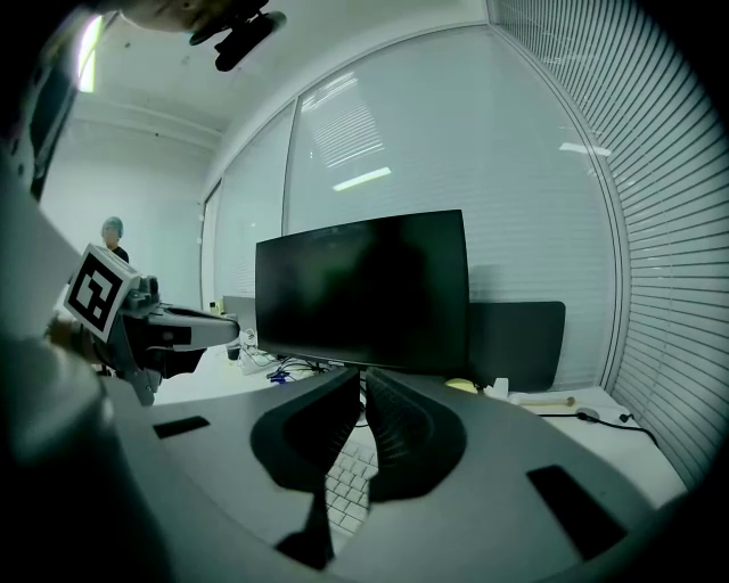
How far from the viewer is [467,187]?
1.207ft

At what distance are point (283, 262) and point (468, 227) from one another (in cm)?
49.5

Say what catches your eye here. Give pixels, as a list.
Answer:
- keys (349, 479)

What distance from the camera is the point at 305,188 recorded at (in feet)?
2.075

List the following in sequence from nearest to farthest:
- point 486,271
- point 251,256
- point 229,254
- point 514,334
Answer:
point 514,334, point 486,271, point 251,256, point 229,254

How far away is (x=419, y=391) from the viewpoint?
7.2 cm

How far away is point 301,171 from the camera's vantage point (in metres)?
0.638

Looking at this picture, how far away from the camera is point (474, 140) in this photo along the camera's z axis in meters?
0.328

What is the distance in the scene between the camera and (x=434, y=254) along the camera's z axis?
318mm

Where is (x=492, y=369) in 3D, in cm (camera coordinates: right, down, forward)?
(31.8, 20.6, 35.2)

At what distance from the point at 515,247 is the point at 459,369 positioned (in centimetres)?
31.7

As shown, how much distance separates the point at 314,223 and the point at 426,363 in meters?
0.598

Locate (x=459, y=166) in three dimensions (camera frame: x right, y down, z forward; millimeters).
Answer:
(245, -316, 365)

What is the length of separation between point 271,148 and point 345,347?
3.596 ft

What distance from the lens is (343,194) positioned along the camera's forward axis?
54.9 cm

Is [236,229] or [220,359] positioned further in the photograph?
[236,229]

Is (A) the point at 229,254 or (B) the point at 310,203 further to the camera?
(A) the point at 229,254

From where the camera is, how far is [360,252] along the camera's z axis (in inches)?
14.44
